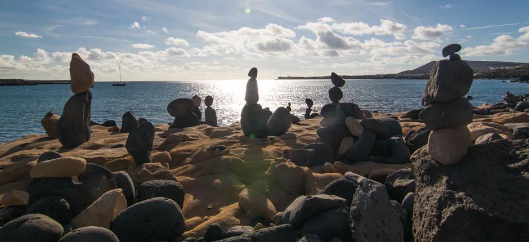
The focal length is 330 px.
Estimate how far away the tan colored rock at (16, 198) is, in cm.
442.2
